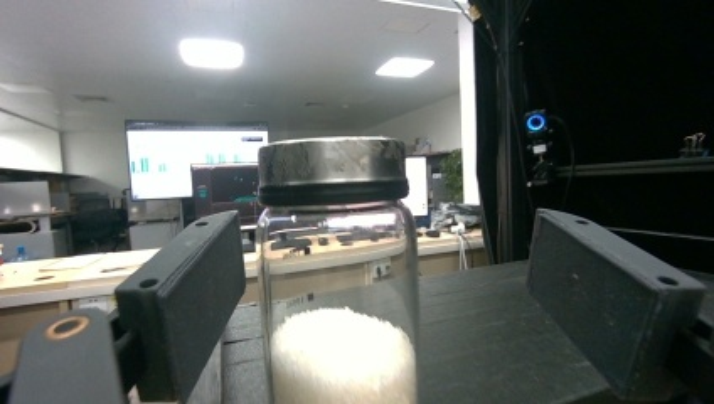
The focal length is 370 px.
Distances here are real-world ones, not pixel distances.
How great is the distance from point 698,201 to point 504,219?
0.481 m

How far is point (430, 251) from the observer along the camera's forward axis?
1519mm

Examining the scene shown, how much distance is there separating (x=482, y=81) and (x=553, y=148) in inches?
12.37

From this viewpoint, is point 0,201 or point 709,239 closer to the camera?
point 709,239

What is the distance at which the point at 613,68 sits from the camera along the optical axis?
964 mm

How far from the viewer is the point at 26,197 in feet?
13.663

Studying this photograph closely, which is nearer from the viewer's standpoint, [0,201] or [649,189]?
[649,189]

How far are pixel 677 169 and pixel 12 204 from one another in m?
5.676

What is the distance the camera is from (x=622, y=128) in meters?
0.963

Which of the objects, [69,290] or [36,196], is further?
[36,196]

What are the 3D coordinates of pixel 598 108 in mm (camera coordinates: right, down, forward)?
(670, -262, 1007)

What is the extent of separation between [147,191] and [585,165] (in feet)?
11.793

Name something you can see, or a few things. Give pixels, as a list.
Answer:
- jar [337, 285]

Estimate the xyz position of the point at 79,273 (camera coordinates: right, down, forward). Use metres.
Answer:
(-0.947, 0.242, 1.240)

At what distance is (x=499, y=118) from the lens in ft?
3.918

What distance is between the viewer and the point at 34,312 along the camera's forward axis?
1.104 meters

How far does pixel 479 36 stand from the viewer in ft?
3.897

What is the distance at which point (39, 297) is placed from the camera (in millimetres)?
1084
